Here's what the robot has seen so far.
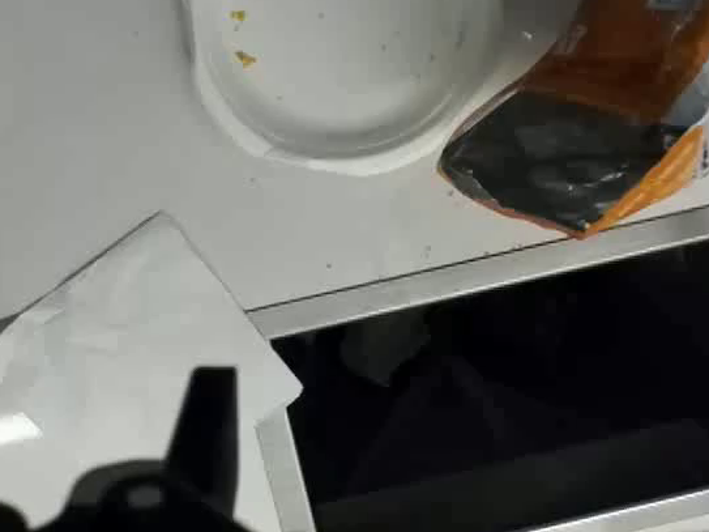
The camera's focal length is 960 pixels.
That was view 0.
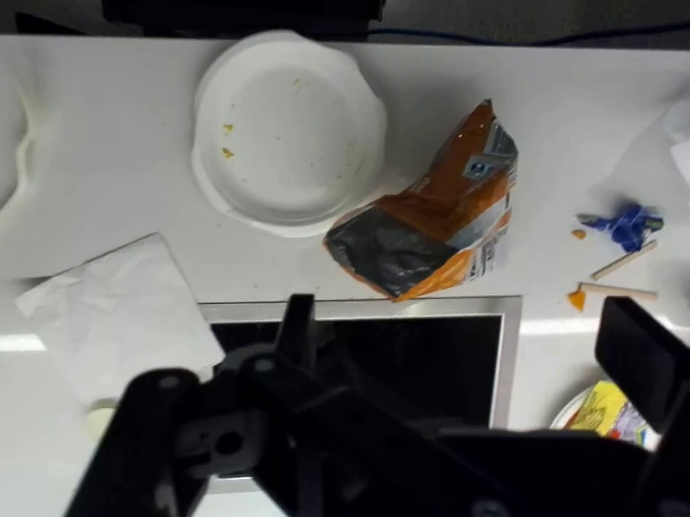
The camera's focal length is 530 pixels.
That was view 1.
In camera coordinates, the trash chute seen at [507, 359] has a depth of 47.8 cm.
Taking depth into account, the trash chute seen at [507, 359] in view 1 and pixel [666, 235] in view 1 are 17.6 cm apart.
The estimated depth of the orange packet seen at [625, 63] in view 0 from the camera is 36.2 cm.
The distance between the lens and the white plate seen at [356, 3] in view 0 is 44.6 cm.
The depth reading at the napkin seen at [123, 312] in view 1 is 43.1 cm.
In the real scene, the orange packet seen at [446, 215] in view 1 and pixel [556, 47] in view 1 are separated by 20.1 cm, point to point.
